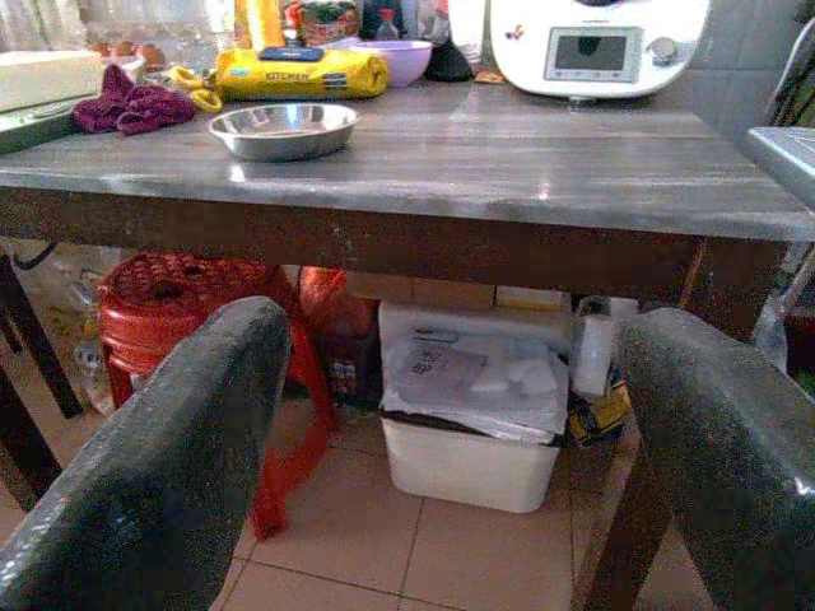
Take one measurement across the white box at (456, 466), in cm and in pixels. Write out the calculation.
True span ≈ 29.3 cm
Opposite edges: (389, 455), (547, 482)
Apparent span = √((547 − 389)² + (482 − 455)²) = 160 px
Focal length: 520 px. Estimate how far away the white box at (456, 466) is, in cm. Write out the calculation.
Depth = focal length × true span / apparent span = 520 × 29.3 / 160 = 95.2 cm
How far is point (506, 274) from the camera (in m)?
0.485
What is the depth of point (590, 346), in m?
0.929
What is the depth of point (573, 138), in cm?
57.8
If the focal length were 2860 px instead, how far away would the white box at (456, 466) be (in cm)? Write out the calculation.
Depth = focal length × true span / apparent span = 2860 × 29.3 / 160 = 523.7 cm
